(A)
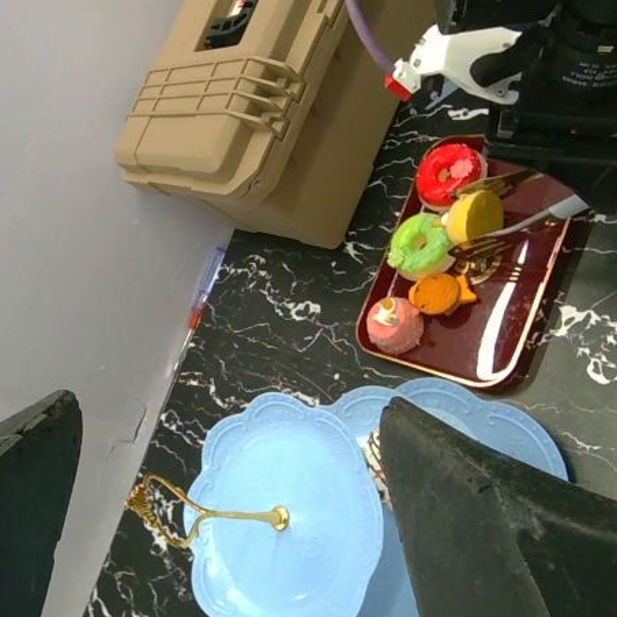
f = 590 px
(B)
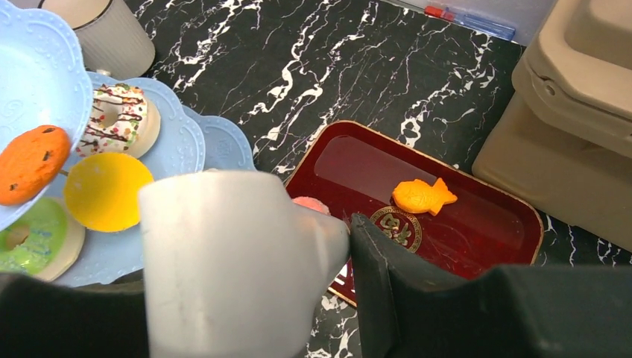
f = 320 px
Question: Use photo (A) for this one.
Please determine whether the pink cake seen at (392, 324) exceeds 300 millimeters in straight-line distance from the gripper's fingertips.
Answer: Yep.

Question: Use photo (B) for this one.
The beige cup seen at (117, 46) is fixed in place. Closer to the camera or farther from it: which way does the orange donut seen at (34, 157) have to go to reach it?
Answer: Farther.

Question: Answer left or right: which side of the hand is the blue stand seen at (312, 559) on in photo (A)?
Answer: Right.

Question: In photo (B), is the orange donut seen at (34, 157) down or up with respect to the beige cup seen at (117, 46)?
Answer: Down.

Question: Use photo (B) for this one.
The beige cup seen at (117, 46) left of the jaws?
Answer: Yep.

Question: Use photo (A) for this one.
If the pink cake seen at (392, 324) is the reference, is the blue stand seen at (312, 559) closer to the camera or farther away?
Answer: Closer.

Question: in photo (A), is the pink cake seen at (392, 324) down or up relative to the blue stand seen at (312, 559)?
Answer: Up.

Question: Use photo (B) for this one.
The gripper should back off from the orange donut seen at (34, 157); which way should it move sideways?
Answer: Right.

